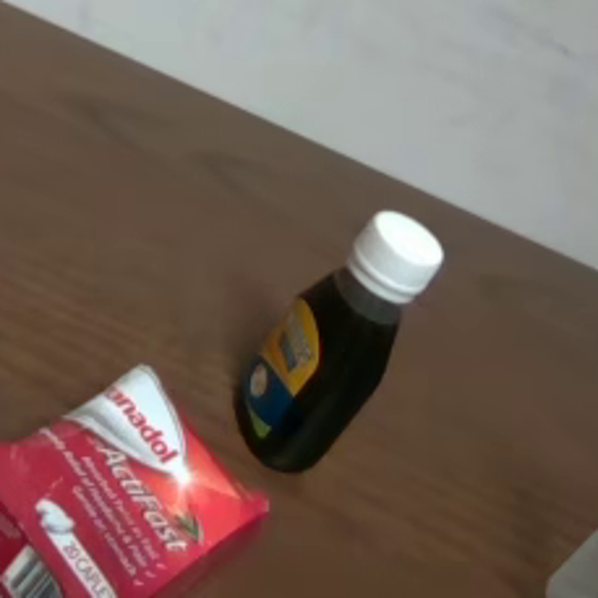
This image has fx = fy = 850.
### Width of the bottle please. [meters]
0.042

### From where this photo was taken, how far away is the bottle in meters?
0.324

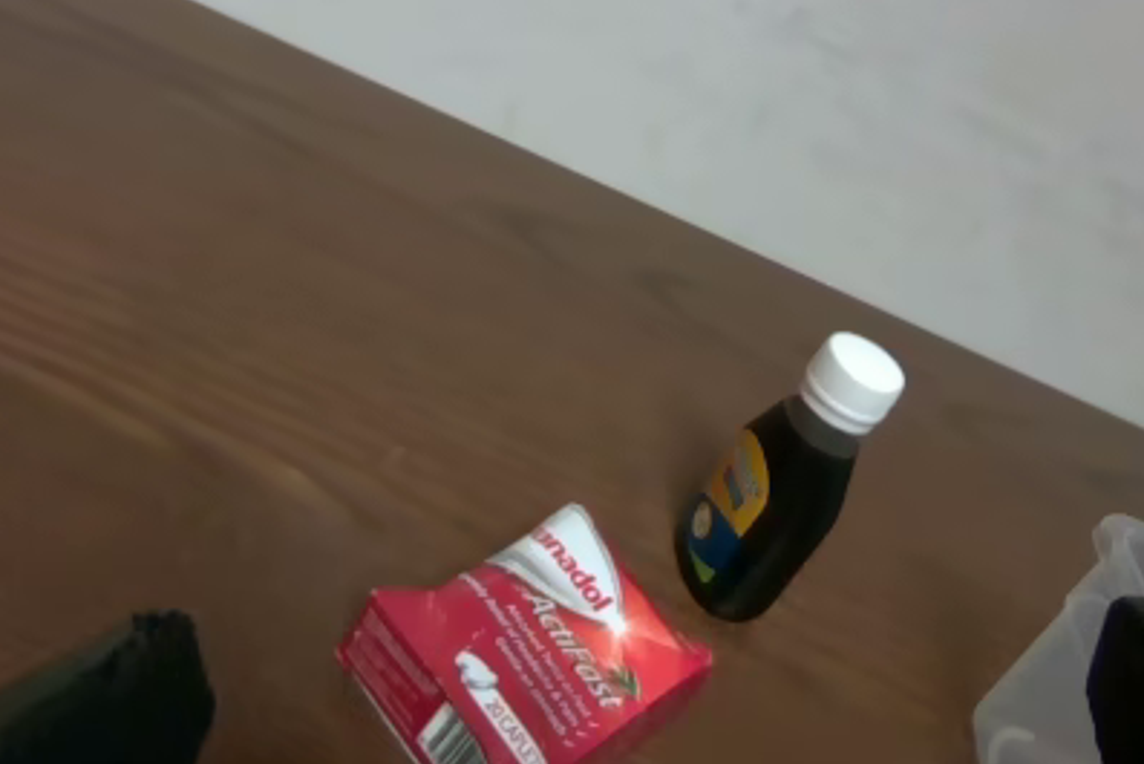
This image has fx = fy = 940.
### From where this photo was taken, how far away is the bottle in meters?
0.326

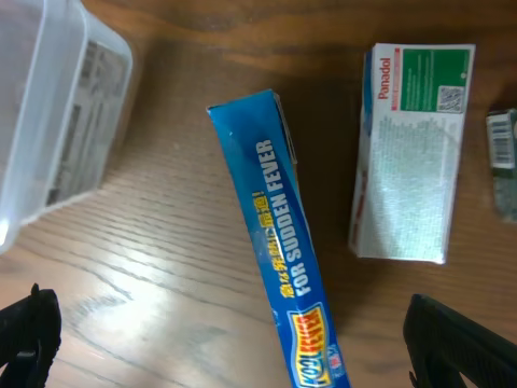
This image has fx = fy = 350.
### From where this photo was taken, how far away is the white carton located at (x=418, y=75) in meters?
0.184

